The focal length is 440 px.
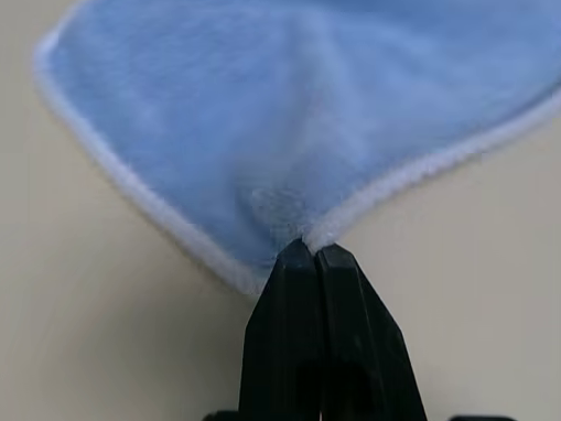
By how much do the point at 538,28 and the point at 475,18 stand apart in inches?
1.08

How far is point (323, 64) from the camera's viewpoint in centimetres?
18.5

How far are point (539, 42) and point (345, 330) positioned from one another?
0.177 metres

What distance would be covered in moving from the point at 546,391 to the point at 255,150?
0.477ft

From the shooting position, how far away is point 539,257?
0.585 feet

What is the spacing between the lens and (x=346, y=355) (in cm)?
7.3

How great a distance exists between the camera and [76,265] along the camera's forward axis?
0.618ft

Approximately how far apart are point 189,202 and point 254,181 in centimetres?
2.8

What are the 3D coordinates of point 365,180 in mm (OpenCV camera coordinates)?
(32, -12, 167)

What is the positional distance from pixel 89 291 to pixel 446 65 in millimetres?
183

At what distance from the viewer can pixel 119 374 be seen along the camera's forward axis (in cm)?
17.1

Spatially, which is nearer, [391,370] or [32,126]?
[391,370]

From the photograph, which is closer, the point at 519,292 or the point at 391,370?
the point at 391,370

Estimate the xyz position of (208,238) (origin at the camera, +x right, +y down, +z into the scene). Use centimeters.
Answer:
(-2.9, 1.1, 16.8)

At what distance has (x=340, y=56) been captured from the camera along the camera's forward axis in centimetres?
18.7

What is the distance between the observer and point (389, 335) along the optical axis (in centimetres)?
8.0

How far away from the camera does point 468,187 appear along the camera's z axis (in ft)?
0.612

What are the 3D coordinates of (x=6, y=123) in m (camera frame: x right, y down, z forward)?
(-0.144, -0.045, 0.218)

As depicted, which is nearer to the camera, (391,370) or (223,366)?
(391,370)

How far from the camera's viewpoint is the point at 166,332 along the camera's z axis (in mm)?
176

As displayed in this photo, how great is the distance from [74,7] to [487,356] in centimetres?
27.4
